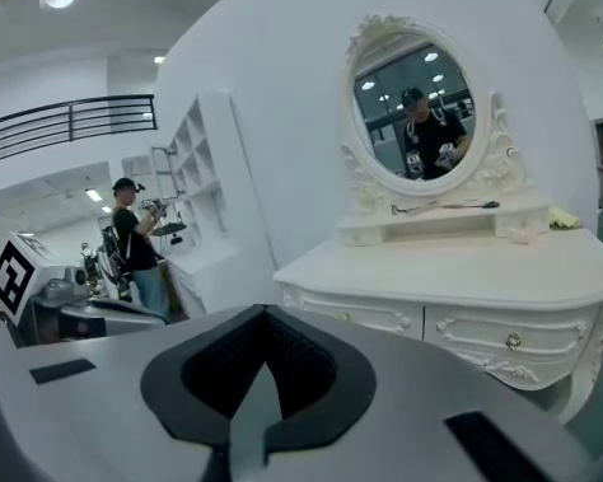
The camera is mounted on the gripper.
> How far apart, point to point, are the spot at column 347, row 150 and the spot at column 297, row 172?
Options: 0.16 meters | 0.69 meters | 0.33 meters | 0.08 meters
0.33 meters
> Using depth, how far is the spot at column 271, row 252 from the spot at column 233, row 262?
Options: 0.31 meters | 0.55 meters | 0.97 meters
0.31 meters
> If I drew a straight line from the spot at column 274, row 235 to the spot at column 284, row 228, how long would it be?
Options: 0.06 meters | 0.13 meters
0.13 meters
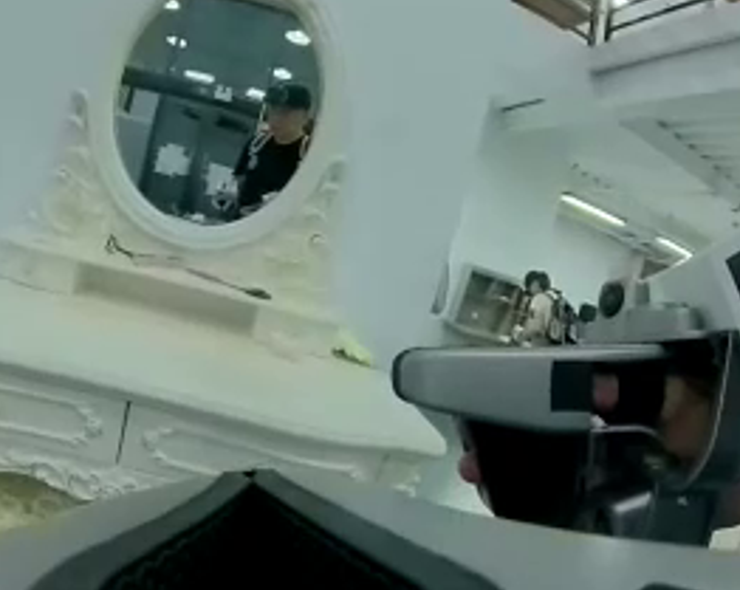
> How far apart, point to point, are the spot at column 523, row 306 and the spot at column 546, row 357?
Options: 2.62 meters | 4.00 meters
4.00 meters
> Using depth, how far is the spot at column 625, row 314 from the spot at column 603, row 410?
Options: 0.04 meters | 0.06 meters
0.06 meters
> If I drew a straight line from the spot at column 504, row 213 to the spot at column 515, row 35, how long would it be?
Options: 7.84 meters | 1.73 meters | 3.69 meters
1.73 meters
